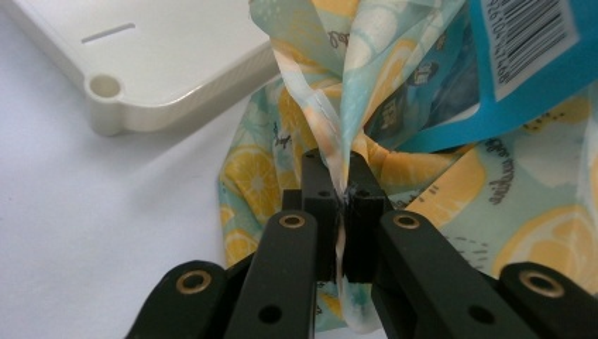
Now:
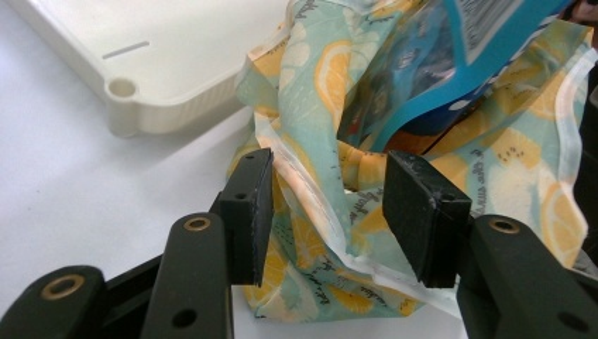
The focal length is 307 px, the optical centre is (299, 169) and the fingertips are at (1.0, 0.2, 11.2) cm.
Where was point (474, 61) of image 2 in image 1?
[505, 98]
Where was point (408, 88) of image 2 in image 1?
[424, 113]
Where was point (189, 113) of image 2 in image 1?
[180, 111]
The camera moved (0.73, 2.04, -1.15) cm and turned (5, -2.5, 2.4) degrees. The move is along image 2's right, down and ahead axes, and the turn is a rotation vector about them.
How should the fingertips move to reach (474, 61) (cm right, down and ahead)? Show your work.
Same point in image 1: (505, 98)
Lens distortion: small
Without the rotation = (505, 98) rotated by (-5, 2.5, -2.4) degrees = (518, 115)
Disparity in y = 115 − 61 = 54 px
Pixels from centre = 115 − 169 = -54 px
Depth = (focal length × move down − pixels from centre × move ahead) ÷ disparity = (307 × 2.04 − (-54) × (-1.15)) ÷ 54 = (626.28 − 62.1) ÷ 54 = 564.18 ÷ 54 = 10.4 cm
Right of the camera = (x − centre x) × depth ÷ focal length = (474 − 299) × 10.4 ÷ 307 = 5.9 cm
Down from the camera = (y − centre y) × depth ÷ focal length = (61 − 169) × 10.4 ÷ 307 = -3.7 cm
Offset = (right, down, depth) − fingertips = (5.9, -3.7, 10.4) − (1.0, 0.2, 11.2) = (4.9, -3.9, -0.8) cm
Would the fingertips close on that exact spot? no
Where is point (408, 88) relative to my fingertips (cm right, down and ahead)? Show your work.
Same point in image 1: (424, 113)
Lens distortion: small
Without the rotation = (424, 113) rotated by (-5, 2.5, -2.4) degrees = (436, 134)
Disparity in y = 134 − 88 = 46 px
Pixels from centre = 134 − 169 = -35 px
Depth = (focal length × move down − pixels from centre × move ahead) ÷ disparity = (307 × 2.04 − (-35) × (-1.15)) ÷ 46 = (626.28 − 40.25) ÷ 46 = 586.03 ÷ 46 = 12.7 cm
Right of the camera = (x − centre x) × depth ÷ focal length = (408 − 299) × 12.7 ÷ 307 = 4.5 cm
Down from the camera = (y − centre y) × depth ÷ focal length = (88 − 169) × 12.7 ÷ 307 = -3.4 cm
Offset = (right, down, depth) − fingertips = (4.5, -3.4, 12.7) − (1.0, 0.2, 11.2) = (3.5, -3.6, 1.5) cm
Would the fingertips close on that exact spot? no
